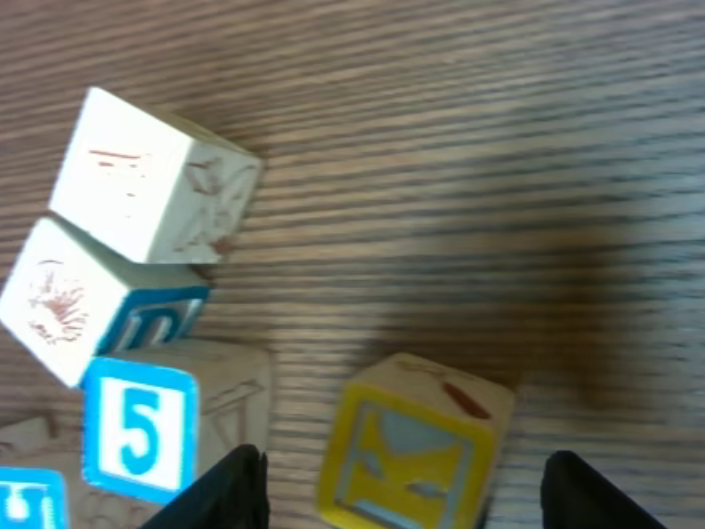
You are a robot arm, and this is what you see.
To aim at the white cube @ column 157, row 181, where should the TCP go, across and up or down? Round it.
It needs 6 cm left and 5 cm up.
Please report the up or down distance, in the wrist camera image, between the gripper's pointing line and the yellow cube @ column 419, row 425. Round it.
Around 1 cm up, I think.
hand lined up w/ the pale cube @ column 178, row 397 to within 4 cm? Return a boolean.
False
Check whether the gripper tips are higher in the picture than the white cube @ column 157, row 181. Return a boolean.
False.
